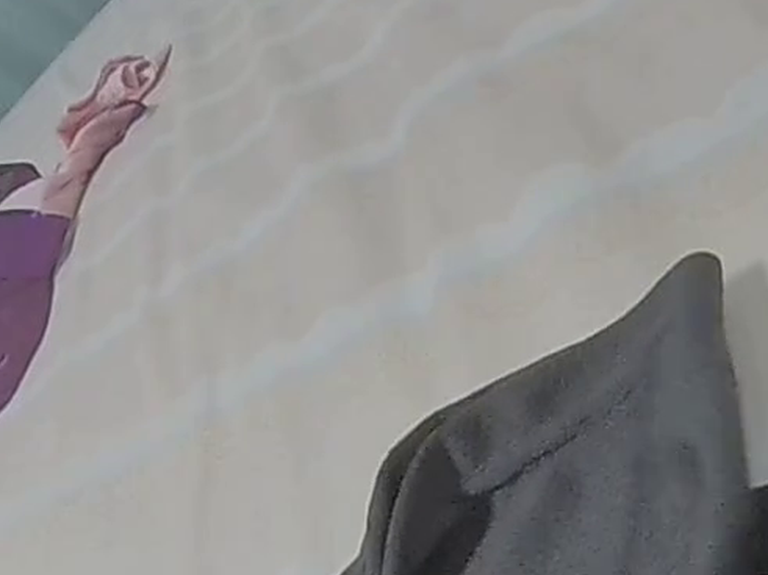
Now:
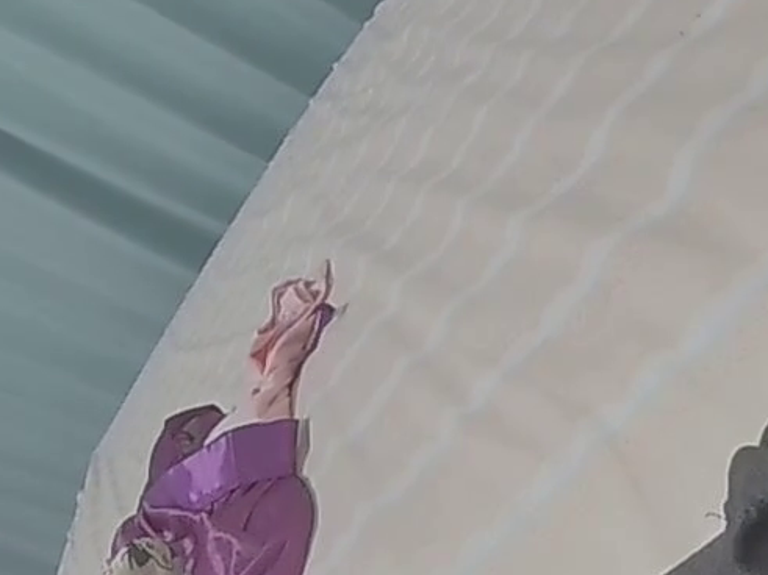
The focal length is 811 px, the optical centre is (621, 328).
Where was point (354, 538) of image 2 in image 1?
[48, 380]
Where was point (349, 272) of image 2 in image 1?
[174, 71]
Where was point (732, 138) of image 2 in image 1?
[458, 105]
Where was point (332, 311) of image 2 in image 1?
[143, 110]
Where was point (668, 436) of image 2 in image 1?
[244, 448]
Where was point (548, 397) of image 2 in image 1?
[200, 328]
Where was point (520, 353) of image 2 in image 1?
[208, 260]
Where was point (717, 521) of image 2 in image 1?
out of view
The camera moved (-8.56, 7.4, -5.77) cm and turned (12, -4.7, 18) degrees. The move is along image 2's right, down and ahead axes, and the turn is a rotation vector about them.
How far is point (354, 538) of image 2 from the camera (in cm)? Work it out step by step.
Match in image 1: (48, 380)
Lens distortion: too large to triangulate
Estimated depth ≈ 43.0 cm
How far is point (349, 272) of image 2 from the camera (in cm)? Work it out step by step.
Match in image 1: (174, 71)
Lens distortion: too large to triangulate
Estimated depth ≈ 62.9 cm
